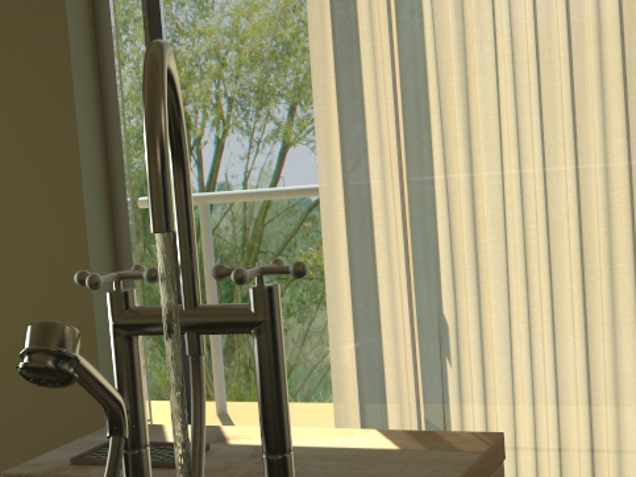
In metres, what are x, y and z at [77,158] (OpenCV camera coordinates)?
(-0.78, -0.26, 3.76)

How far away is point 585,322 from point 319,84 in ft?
3.28

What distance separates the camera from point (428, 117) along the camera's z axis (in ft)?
10.7

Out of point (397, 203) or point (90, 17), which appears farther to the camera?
point (90, 17)

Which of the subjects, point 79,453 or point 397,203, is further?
point 397,203

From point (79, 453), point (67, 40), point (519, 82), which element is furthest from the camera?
point (67, 40)

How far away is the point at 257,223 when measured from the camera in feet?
12.2

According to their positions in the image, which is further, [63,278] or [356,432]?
[63,278]

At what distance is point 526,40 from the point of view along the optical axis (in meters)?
3.14

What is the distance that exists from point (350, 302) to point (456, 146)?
0.55 m

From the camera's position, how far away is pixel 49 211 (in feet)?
12.5

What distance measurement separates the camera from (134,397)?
1191 millimetres

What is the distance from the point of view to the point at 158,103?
0.92 metres

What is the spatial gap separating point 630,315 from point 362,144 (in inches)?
34.4

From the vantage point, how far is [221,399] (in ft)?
12.6

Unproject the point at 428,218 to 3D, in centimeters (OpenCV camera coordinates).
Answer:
(31, -6, 330)

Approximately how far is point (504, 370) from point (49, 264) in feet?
5.08

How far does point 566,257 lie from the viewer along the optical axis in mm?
3147

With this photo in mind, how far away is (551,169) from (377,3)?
2.21ft

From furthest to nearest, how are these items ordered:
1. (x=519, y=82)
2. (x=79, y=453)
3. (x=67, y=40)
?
1. (x=67, y=40)
2. (x=519, y=82)
3. (x=79, y=453)

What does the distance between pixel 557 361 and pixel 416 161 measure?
672 mm

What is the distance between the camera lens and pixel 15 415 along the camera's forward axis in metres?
3.95

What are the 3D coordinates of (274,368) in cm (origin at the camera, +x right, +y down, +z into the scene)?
(-4, 13, 113)
